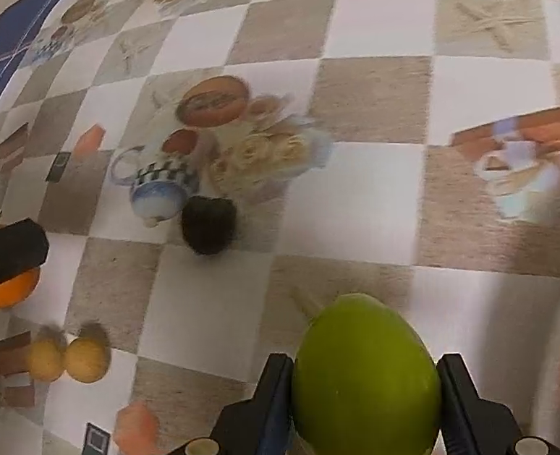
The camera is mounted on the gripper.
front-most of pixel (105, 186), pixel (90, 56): pixel (105, 186)
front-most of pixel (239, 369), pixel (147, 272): pixel (239, 369)
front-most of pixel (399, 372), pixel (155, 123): pixel (399, 372)
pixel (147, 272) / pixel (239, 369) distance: 3 inches
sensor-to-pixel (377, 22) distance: 10 inches
